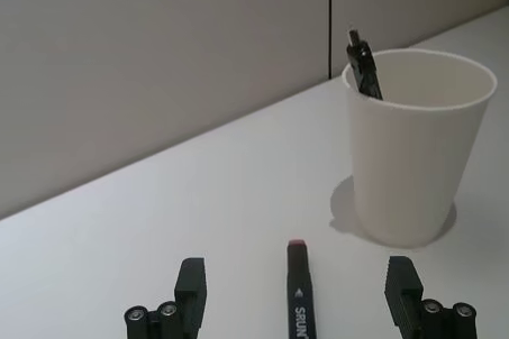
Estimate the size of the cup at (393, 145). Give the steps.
Real span ≈ 12.6 cm
Opposite edges: (363, 227), (430, 50)
Span in pixels = √((430 − 363)² + (227 − 50)²) = 189 px
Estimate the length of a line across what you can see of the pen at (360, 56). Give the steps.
Real span ≈ 3.8 cm
Opposite edges: (352, 28), (372, 97)
Span in pixels = √((372 − 352)² + (97 − 28)²) = 72 px
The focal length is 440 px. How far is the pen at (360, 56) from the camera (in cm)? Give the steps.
Depth = focal length × real span ÷ span in pixels = 440 × 3.8 ÷ 72 = 23.2 cm
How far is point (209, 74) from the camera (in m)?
0.440
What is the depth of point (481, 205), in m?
0.333
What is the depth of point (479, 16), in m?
0.726
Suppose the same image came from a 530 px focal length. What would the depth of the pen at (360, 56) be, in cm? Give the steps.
Depth = focal length × real span ÷ span in pixels = 530 × 3.8 ÷ 72 = 28.0 cm
